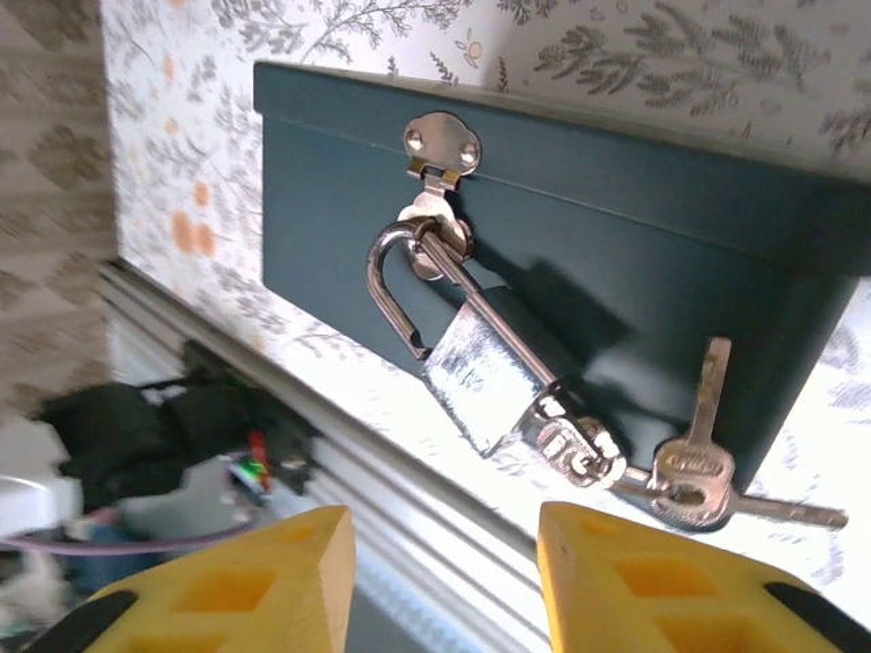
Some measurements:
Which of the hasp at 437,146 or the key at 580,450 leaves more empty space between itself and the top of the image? The key
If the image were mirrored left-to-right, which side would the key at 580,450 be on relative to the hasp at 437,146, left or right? Left
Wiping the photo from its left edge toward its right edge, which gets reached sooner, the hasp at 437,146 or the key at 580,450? The hasp
